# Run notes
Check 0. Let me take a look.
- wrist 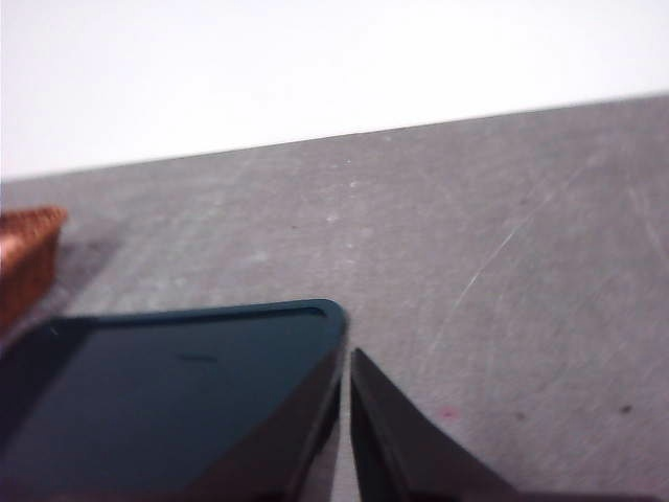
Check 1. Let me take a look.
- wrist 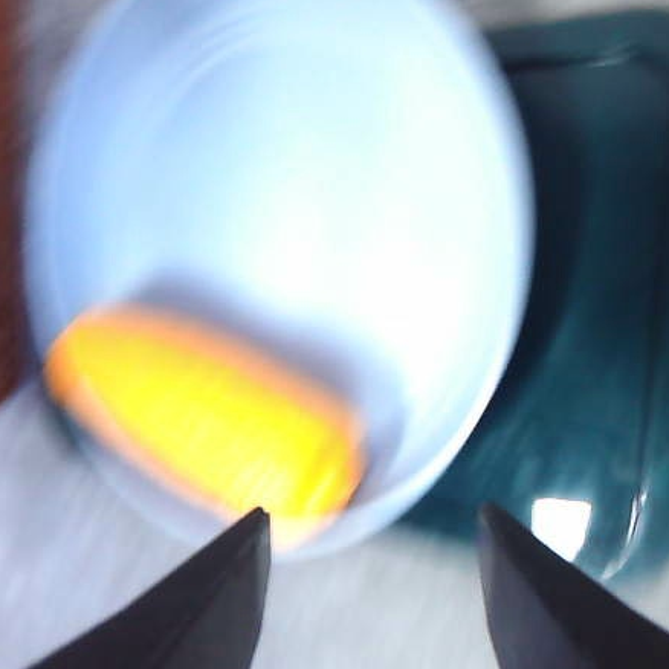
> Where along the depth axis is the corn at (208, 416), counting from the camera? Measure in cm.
22.0 cm
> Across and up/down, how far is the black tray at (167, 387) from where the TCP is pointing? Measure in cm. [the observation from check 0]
left: 11.4 cm / down: 12.3 cm
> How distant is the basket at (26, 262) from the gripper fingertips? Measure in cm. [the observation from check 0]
38.4 cm
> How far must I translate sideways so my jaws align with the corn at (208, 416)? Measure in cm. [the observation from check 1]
left: 5.3 cm
